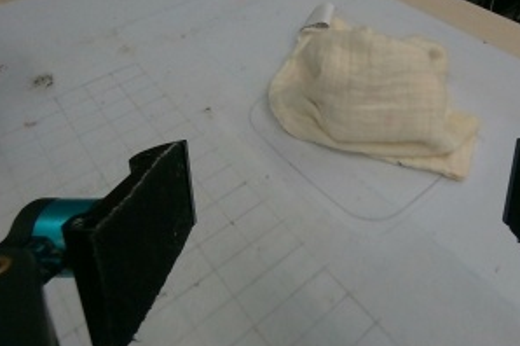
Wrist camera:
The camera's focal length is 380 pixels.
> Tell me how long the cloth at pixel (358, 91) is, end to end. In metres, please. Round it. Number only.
0.16
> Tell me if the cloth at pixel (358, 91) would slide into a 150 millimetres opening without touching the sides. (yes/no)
Yes.
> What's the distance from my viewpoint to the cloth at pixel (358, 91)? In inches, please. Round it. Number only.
9
